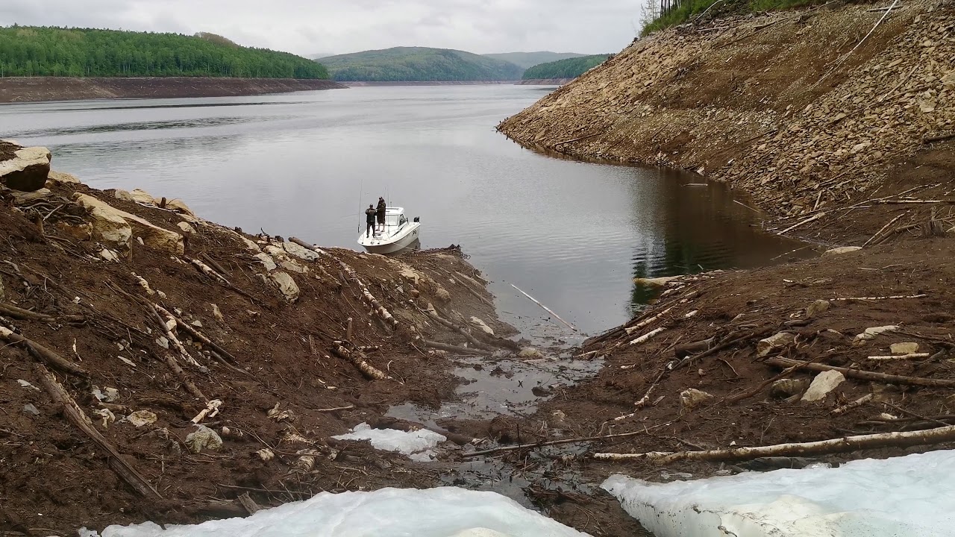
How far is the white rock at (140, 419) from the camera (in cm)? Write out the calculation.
Edge pixels: (127, 421), (156, 414)
Real size: about 35.4 cm
Size in the image = sqrt((156 - 127)^2 + (421 - 414)^2) = 30 px
Focal length: about 680 px
Depth = focal length * real size / size in the image = 680 * 35.4 / 30 = 802.4 cm
